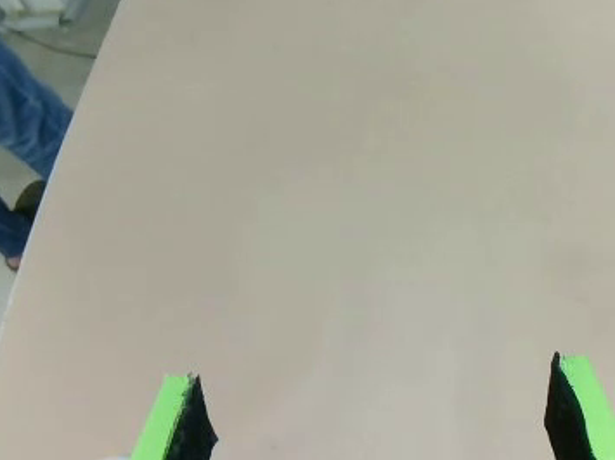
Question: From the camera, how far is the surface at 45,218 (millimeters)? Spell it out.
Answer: five hundred seventy-two millimetres

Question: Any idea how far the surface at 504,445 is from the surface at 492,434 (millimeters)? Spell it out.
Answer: twelve millimetres

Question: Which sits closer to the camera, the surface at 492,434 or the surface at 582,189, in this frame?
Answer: the surface at 492,434

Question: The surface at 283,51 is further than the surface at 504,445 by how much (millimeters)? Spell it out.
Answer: two hundred thirteen millimetres

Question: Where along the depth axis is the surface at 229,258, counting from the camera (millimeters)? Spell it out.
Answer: five hundred twenty-seven millimetres

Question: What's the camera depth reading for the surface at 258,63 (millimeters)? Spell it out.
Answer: six hundred thirty-three millimetres

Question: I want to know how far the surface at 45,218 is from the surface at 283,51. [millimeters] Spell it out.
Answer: two hundred ninety-six millimetres

